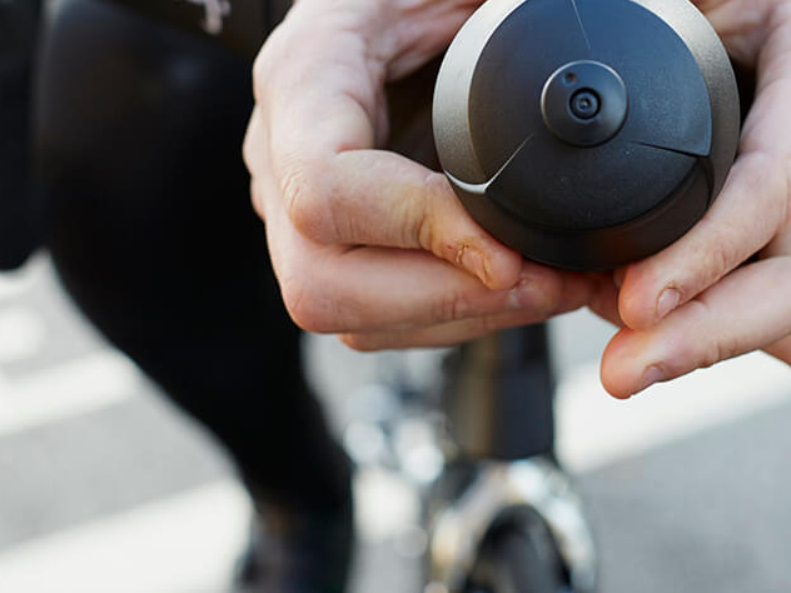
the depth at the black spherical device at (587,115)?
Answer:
42.4 cm
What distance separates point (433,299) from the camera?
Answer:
47.5 cm
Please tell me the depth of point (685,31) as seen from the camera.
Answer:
44.5 cm
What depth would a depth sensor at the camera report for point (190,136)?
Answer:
75.3 cm
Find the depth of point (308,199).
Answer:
46.8 cm
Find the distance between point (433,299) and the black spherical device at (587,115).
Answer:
7.8 cm
